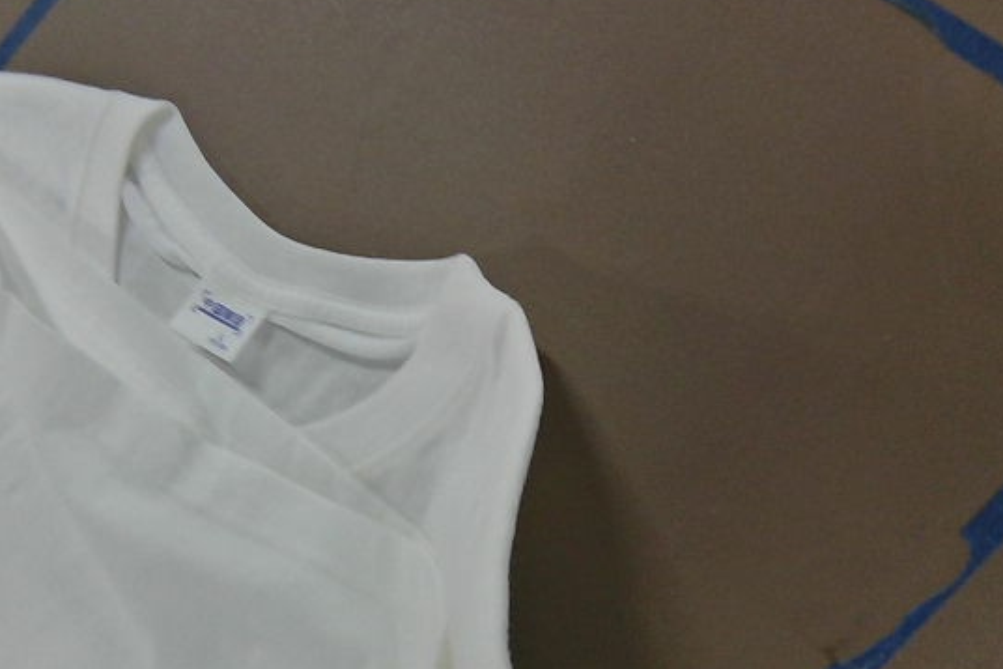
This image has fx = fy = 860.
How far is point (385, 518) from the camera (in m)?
0.275
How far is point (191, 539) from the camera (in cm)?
28.2
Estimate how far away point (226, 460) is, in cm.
29.0
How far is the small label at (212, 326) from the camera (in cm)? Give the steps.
True size ≈ 2.0 cm
Opposite edges: (200, 345), (230, 300)
Size in pixels = √((230 - 200)² + (345 - 300)²) = 54 px
Distance = focal length · true size / size in pixels = 860 · 2.0 / 54 = 31.9 cm
